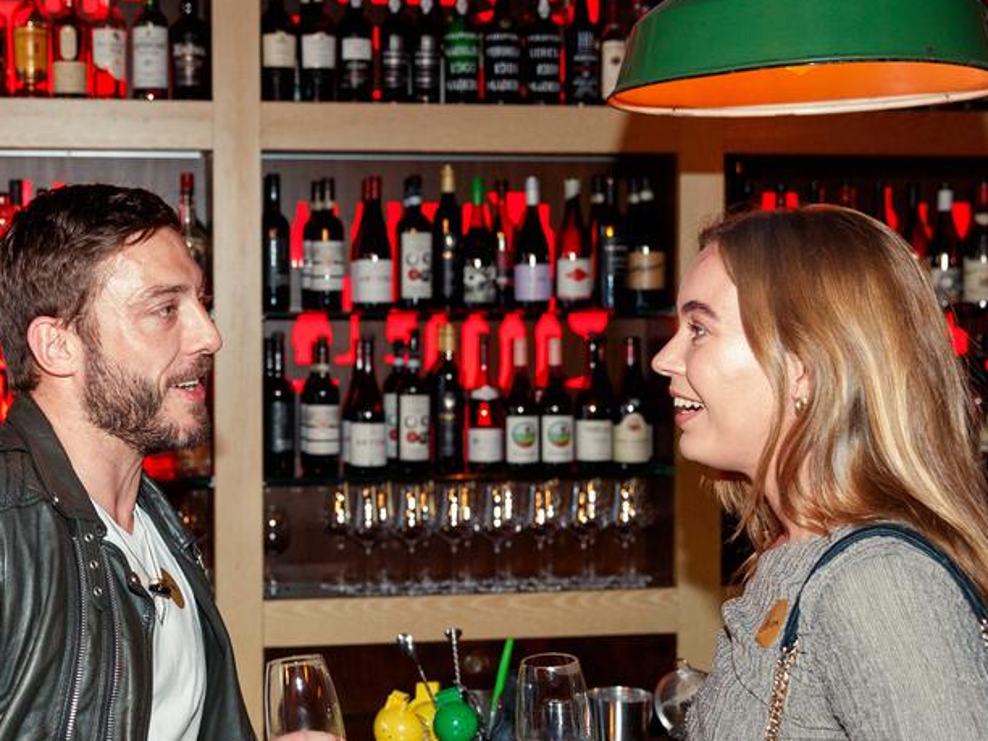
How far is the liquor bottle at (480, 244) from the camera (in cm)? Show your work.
Endpoints: (477, 178), (481, 310)
True span ≈ 31.9 cm
Span in pixels = sqrt((481 - 477)^2 + (310 - 178)^2) = 132 px
Focal length ≈ 1640 px
Distance from the camera = focal length * true span / span in pixels = 1640 * 31.9 / 132 = 396.3 cm
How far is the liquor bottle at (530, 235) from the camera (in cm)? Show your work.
Endpoints: (533, 176), (532, 310)
True span ≈ 31.8 cm
Span in pixels = sqrt((533 - 532)^2 + (310 - 176)^2) = 134 px
Distance from the camera = focal length * true span / span in pixels = 1640 * 31.8 / 134 = 389.2 cm
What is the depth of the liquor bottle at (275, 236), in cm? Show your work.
Endpoints: (277, 173), (277, 315)
True span ≈ 34.0 cm
Span in pixels = 315 - 173 = 142 px
Distance from the camera = focal length * true span / span in pixels = 1640 * 34.0 / 142 = 392.7 cm
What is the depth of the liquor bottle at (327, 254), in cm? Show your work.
Endpoints: (328, 179), (323, 311)
True span ≈ 31.1 cm
Span in pixels = sqrt((328 - 323)^2 + (311 - 179)^2) = 132 px
Distance from the camera = focal length * true span / span in pixels = 1640 * 31.1 / 132 = 386.4 cm
